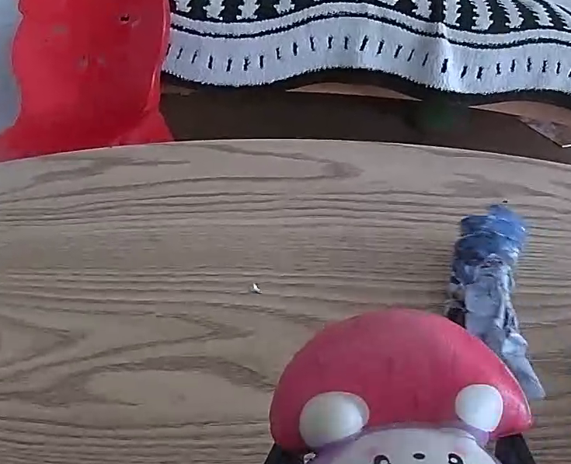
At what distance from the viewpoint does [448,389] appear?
9.2cm

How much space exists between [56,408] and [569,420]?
22.9cm

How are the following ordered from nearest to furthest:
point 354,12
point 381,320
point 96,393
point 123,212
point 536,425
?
point 381,320 → point 536,425 → point 96,393 → point 123,212 → point 354,12

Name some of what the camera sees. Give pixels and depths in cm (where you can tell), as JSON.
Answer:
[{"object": "red plastic chair", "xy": [82, 57], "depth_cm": 79.9}, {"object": "purple plush toy", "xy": [393, 437], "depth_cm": 8.8}, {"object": "wooden table", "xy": [82, 322], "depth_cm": 22.6}, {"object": "black-and-white striped cover", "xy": [454, 11], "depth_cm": 77.6}, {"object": "twisted blue-grey wrapper", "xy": [488, 275]}]

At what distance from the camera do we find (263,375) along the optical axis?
0.650 ft

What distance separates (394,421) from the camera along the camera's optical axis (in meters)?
0.093

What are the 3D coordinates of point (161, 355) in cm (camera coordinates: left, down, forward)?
(5.8, 5.3, 20.8)

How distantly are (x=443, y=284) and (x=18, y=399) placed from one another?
220 mm

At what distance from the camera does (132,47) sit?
778 mm

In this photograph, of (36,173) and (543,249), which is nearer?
(543,249)

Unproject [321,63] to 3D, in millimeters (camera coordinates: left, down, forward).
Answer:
(-52, -308, 839)

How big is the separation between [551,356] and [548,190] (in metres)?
0.160

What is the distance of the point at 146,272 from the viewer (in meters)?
0.251

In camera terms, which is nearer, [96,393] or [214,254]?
[96,393]

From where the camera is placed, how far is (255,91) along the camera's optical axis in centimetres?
90.1

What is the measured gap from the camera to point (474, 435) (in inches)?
3.42

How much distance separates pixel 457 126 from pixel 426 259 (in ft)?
3.892

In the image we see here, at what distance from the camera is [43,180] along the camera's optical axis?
0.337 metres
